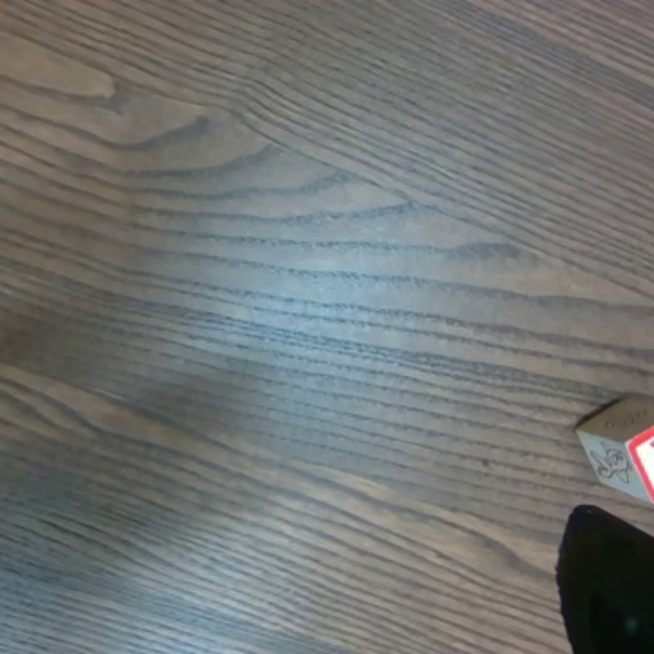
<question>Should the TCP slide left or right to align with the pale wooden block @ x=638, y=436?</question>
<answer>right</answer>
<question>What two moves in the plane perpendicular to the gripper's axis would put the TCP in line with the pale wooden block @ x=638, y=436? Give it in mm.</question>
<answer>right 160 mm, down 71 mm</answer>
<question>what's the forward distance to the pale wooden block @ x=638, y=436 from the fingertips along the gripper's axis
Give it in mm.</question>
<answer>roughly 122 mm</answer>
